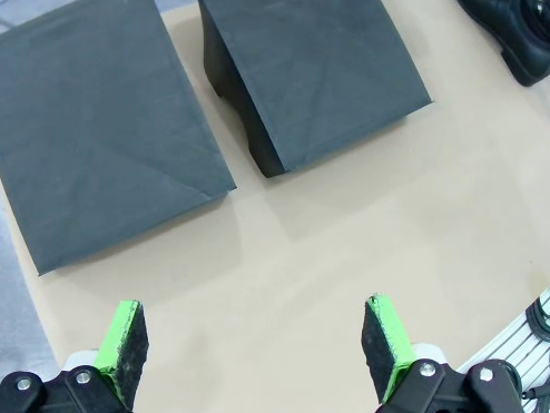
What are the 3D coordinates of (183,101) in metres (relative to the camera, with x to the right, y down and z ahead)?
(-0.089, -0.103, 0.378)

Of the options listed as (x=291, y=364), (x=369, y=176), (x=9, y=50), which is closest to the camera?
(x=9, y=50)

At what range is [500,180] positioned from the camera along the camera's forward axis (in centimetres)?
52.3

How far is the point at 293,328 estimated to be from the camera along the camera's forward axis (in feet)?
1.397

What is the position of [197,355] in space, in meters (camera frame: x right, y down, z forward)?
(-0.080, 0.159, 0.402)

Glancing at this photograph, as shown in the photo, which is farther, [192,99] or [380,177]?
[380,177]

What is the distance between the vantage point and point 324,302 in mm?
439

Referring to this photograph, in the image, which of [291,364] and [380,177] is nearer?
[291,364]

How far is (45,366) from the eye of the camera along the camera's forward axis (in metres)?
1.094

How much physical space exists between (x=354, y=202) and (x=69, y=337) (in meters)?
0.361

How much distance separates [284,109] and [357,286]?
21.4cm

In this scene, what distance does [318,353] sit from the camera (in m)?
0.423

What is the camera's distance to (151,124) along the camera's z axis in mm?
369

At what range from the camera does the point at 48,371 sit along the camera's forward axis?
1091 mm

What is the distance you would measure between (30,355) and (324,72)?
1263 mm

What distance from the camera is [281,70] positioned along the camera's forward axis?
40.8 cm

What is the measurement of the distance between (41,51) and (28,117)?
70 mm

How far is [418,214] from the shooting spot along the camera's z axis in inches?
19.11

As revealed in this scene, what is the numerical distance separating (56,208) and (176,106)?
154 millimetres

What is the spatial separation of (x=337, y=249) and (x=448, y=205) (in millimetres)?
168

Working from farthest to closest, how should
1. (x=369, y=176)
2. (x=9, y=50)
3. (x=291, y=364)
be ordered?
(x=369, y=176), (x=291, y=364), (x=9, y=50)

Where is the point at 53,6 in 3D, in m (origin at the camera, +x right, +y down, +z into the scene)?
(-0.971, -0.897, 1.443)
